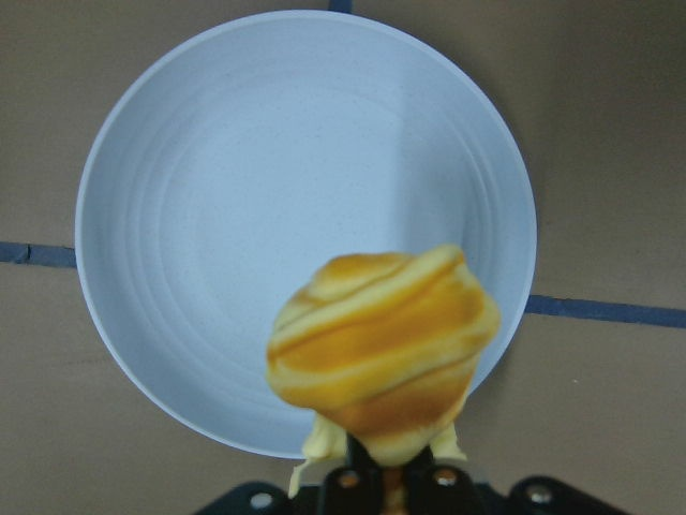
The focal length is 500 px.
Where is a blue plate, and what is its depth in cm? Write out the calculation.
Position in the image: (269, 215)
Endpoints: (87, 307), (516, 144)
Apparent size = √((516 − 87)² + (307 − 144)²) = 459 px
Actual size ≈ 19.7 cm
Distance = focal length × actual size / apparent size = 500 × 19.7 / 459 = 21.5 cm
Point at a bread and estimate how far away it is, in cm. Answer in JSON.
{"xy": [385, 355], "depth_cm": 11.6}
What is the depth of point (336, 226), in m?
0.236
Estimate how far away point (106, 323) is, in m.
0.218
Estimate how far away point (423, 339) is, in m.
0.118
